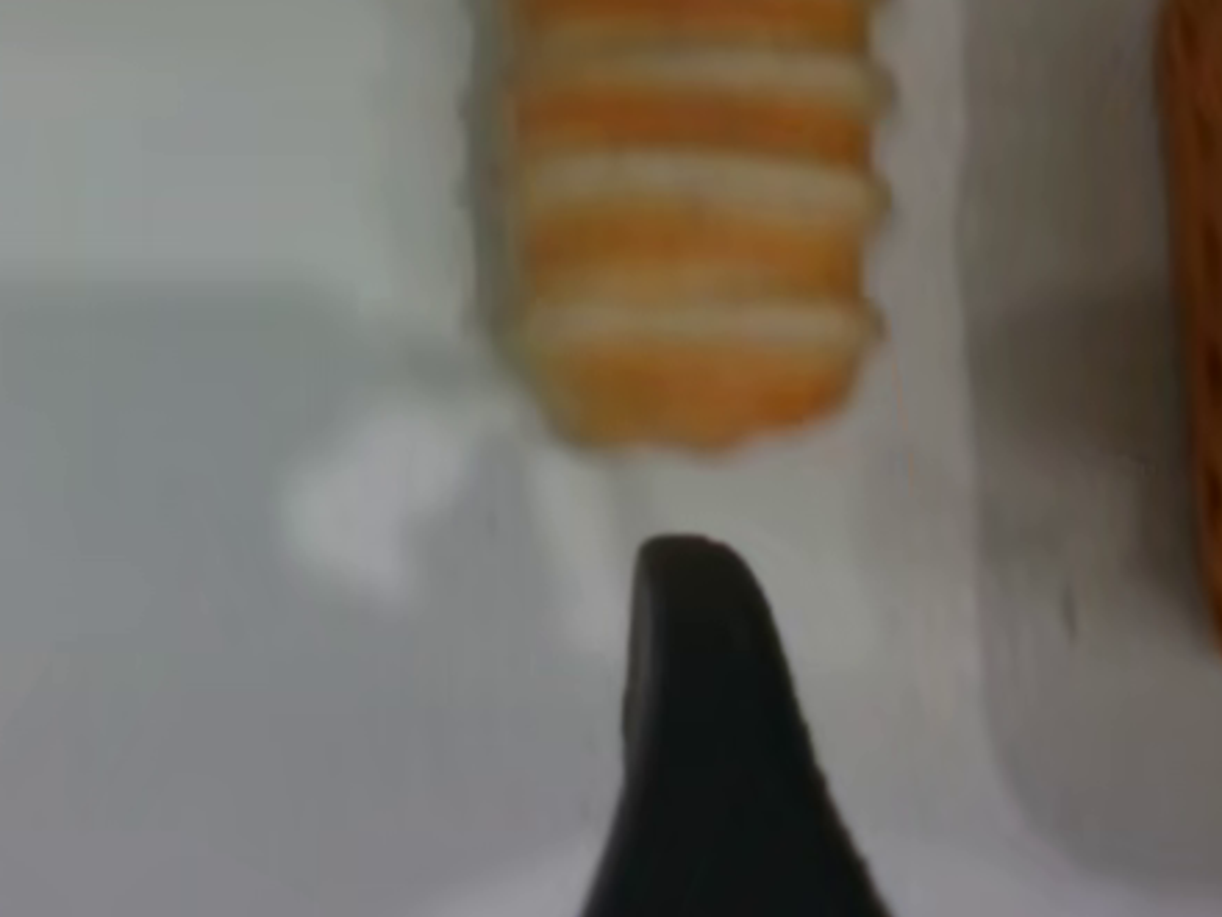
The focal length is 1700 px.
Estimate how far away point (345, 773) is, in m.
0.281
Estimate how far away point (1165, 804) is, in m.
0.303
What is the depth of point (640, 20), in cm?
27.0
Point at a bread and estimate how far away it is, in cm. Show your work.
Position in the image: (695, 93)
Opposite edges: (507, 11), (871, 20)
Size in pixels = √((871 − 507)² + (20 − 11)²) = 364 px
Physical size ≈ 5.9 cm
Distance = focal length × physical size ÷ size in pixels = 1700 × 5.9 ÷ 364 = 27.6 cm
